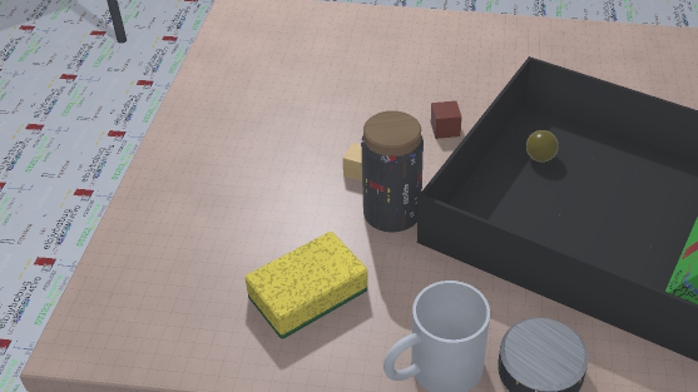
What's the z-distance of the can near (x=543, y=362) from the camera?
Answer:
81.8 centimeters
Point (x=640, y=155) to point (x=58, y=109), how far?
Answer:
173.2 centimeters
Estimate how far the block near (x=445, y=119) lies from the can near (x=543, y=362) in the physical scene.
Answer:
37.6 centimeters
